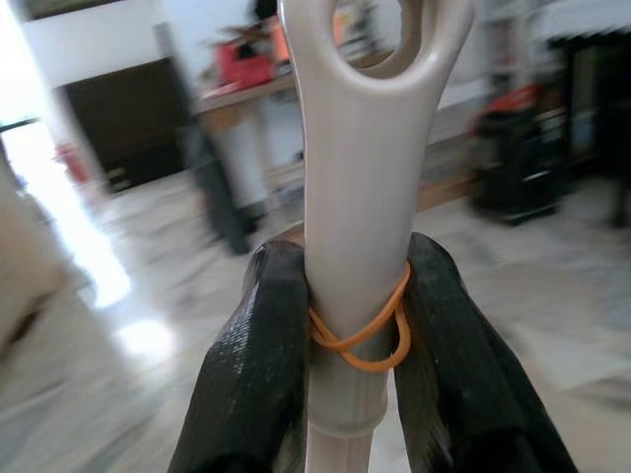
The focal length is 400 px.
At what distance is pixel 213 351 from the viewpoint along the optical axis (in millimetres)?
73

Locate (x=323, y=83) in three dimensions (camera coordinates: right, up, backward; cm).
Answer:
(0.1, 2.3, -6.0)

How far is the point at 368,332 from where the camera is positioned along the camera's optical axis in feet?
0.245

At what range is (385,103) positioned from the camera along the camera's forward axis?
6.1cm

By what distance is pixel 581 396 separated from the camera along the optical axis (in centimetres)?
89.9

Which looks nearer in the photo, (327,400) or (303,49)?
(303,49)

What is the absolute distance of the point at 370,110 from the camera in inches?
2.40

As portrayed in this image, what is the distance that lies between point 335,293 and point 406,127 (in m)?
0.032

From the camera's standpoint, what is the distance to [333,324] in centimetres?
7.6

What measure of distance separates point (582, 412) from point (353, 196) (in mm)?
1060

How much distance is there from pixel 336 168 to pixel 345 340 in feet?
0.107

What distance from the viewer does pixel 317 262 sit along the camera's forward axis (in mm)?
73

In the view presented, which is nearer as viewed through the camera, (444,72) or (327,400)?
(444,72)

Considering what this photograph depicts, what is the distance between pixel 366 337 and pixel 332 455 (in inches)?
2.33

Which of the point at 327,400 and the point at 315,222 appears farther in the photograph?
the point at 327,400

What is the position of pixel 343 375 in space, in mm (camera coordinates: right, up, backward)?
(5, -30, -85)

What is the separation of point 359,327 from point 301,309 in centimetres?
1.4

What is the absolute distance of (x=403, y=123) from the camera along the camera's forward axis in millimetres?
64

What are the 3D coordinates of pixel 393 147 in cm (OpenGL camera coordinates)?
(1.2, 1.4, -6.5)

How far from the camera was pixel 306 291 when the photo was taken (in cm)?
7.5

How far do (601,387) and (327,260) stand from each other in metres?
1.096
